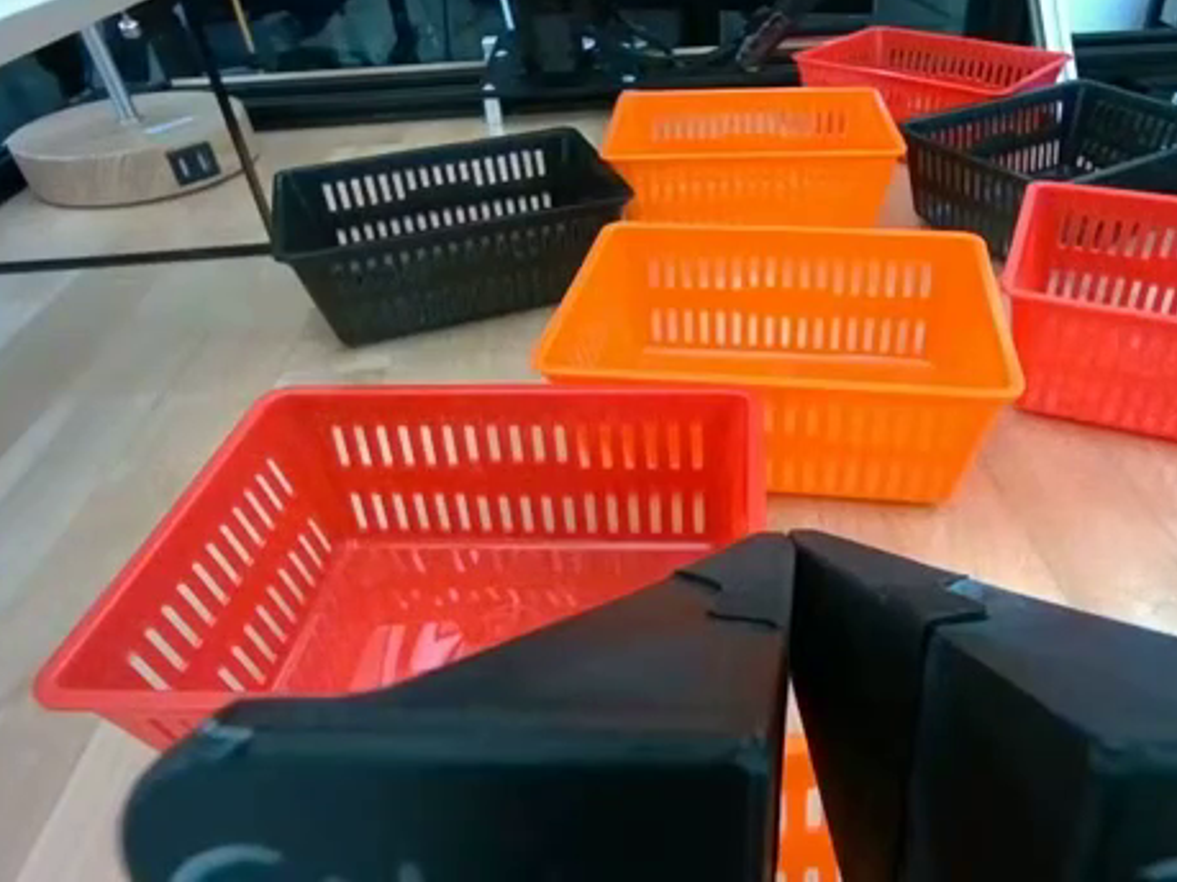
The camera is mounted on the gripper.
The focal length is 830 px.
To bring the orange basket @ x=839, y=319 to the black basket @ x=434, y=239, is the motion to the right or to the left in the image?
left
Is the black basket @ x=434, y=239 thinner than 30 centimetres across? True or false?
true
